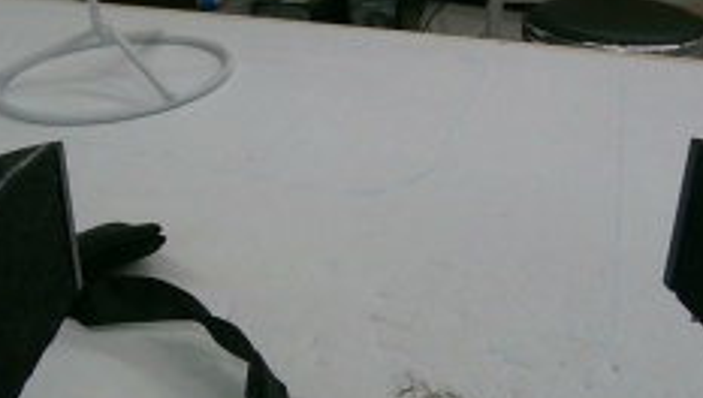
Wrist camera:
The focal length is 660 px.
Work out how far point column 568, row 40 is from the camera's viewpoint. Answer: 118.9 centimeters
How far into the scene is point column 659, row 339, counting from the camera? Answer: 19.2 centimeters
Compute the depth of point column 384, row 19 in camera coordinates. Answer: 178.5 centimeters
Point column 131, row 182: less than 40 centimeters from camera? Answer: Yes
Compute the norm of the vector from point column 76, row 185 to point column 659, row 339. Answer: 21.7 centimeters
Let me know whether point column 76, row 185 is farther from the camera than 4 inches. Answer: Yes
